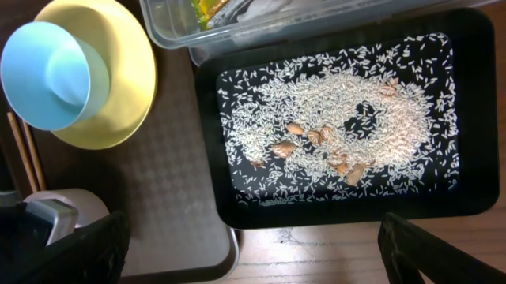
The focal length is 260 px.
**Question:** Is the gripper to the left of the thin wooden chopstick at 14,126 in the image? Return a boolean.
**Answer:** False

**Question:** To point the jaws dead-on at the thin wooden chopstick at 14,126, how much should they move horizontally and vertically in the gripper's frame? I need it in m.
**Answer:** Shift 0.332 meters to the left and 0.058 meters down.

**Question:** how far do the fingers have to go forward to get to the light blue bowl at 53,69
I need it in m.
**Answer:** The light blue bowl at 53,69 is 0.266 meters ahead.

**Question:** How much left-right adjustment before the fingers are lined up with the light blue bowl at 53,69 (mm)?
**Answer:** About 259 millimeters to the left, I think.

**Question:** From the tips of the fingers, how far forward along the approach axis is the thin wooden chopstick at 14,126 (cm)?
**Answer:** Around 25.7 centimeters to go.

